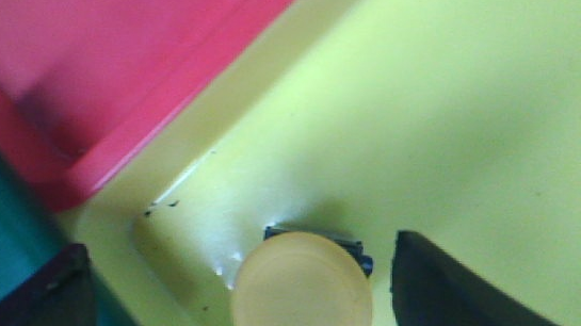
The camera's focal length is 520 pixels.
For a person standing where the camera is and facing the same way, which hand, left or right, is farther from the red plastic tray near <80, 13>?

right

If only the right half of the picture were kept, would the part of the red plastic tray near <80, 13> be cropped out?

yes

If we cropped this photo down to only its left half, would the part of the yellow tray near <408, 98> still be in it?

no

